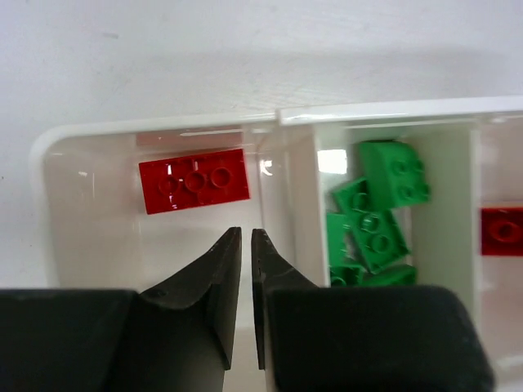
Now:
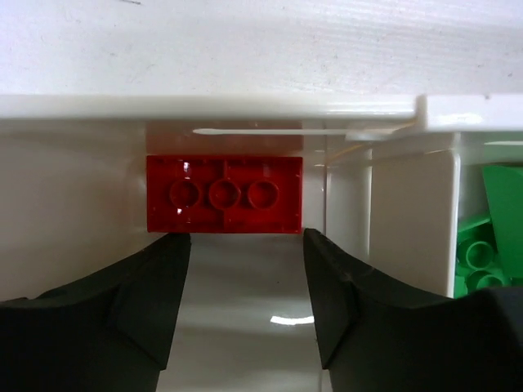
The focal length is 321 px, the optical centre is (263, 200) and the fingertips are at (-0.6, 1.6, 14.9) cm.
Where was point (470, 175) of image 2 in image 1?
[354, 150]
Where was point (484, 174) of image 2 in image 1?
[360, 149]
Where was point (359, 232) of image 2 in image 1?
[285, 195]
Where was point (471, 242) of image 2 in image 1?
[356, 194]
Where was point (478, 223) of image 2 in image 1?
[359, 180]
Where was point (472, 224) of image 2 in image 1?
[355, 181]
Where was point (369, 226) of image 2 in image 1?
[290, 191]
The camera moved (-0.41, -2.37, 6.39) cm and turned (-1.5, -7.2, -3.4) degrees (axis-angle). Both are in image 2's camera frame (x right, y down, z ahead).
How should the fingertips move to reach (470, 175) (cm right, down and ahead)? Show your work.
Same point in image 1: (354, 150)
Lens distortion: small
Without the rotation = (354, 150) rotated by (1.5, 7.2, 3.4) degrees = (403, 146)
Shift in x = 403 - 470 = -67 px
Pixels from centre = 403 - 263 = 140 px
Depth = (focal length · move right - pixels from centre · move ahead) / shift = (321 · (-0.41) - 140 · 6.39) / (-67) = (-131.61 - 894.6) / (-67) = -1026.21 / (-67) = 15.3 cm
Right of the camera ≈ 10.0 cm
Down from the camera ≈ -1.2 cm
From the fingertips = (right, down, depth) - fingertips = (10.0, -1.2, 15.3) - (-0.6, 1.6, 14.9) = (10.6, -2.8, 0.4) cm
Would closing now pinch that exact spot? no
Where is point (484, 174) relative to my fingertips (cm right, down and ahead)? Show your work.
Same point in image 1: (360, 149)
Lens distortion: small
Without the rotation = (360, 149) rotated by (1.5, 7.2, 3.4) degrees = (410, 145)
Shift in x = 410 - 484 = -74 px
Pixels from centre = 410 - 263 = 147 px
Depth = (focal length · move right - pixels from centre · move ahead) / shift = (321 · (-0.41) - 147 · 6.39) / (-74) = (-131.61 - 939.33) / (-74) = -1070.94 / (-74) = 14.5 cm
Right of the camera = (x - centre x) · depth / focal length = (484 - 263) · 14.5 / 321 = 10.0 cm
Down from the camera = (y - centre y) · depth / focal length = (174 - 200) · 14.5 / 321 = -1.2 cm
From the fingertips = (right, down, depth) - fingertips = (10.0, -1.2, 14.5) - (-0.6, 1.6, 14.9) = (10.6, -2.8, -0.4) cm
Would closing now pinch that exact spot? no
